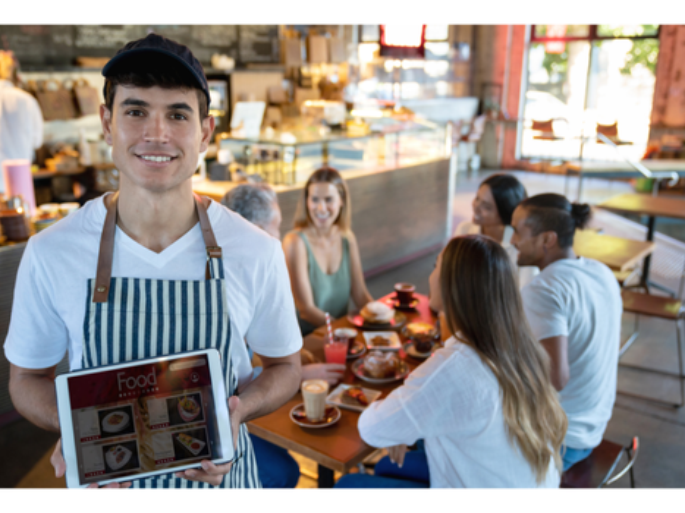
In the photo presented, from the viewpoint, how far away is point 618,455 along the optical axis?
8.01ft

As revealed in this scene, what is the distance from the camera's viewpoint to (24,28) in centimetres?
596

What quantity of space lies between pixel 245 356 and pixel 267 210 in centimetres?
133

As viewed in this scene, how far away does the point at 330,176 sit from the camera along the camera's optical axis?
11.3 feet

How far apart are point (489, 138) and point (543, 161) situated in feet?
3.77

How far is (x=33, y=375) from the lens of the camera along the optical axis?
4.66ft

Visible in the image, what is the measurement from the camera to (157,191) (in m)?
1.36

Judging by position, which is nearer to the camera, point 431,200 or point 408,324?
point 408,324

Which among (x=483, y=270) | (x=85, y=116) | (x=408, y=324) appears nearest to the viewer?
(x=483, y=270)

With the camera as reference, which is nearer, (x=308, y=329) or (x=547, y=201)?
(x=547, y=201)

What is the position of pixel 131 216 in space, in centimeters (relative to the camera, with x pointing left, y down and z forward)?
(47, -9, 140)

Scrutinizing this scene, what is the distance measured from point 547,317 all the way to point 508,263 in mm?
514

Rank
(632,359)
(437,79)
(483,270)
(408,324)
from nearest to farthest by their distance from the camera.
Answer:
(483,270), (408,324), (632,359), (437,79)

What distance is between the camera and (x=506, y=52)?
1230 centimetres

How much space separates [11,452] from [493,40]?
1142cm

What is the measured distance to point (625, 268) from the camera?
412cm

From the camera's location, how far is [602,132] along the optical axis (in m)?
9.16

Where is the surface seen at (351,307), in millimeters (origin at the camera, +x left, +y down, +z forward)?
(-69, 401, 5055)

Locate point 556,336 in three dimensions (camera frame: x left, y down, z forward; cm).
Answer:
(-76, 28, 226)

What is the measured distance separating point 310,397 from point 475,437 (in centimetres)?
56

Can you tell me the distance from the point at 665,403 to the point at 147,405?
3.48 meters

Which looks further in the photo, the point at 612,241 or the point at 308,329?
the point at 612,241

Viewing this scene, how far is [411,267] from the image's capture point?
6.37 meters
